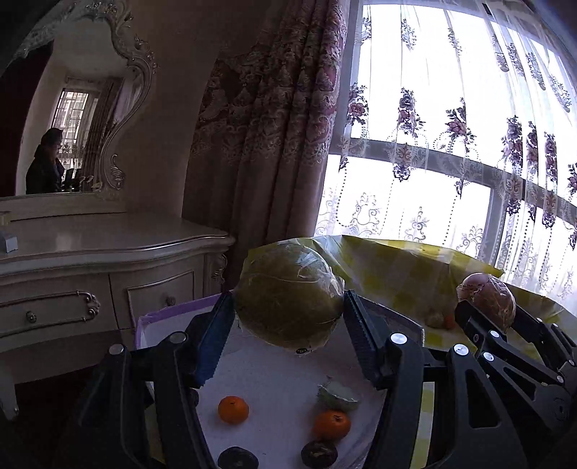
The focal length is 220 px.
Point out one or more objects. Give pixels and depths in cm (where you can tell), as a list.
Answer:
- open purple box [274, 390]: 26.8 cm
- pale green wrapped fruit [338, 396]: 22.8 cm
- pale dresser [90, 274]

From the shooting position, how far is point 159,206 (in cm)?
82.2

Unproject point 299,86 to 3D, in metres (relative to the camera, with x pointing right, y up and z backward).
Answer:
(0.027, 0.444, -0.534)

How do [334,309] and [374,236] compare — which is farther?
[374,236]

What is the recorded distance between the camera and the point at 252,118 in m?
0.630

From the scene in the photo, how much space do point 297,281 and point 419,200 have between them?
25.95 inches

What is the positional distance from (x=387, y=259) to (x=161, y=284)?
1.988 feet

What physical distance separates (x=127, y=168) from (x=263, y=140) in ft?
1.778

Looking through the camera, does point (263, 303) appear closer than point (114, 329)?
Yes

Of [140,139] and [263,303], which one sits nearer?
[263,303]

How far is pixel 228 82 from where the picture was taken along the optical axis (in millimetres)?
751

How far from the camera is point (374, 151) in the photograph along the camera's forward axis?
68.2cm

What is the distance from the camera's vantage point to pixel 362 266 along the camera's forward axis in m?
0.610

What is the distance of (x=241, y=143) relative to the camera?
69.0cm

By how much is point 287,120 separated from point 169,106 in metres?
0.543

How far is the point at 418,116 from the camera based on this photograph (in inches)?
22.65

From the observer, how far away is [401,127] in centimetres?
60.4

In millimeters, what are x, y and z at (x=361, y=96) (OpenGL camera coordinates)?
(255, 510, -647)
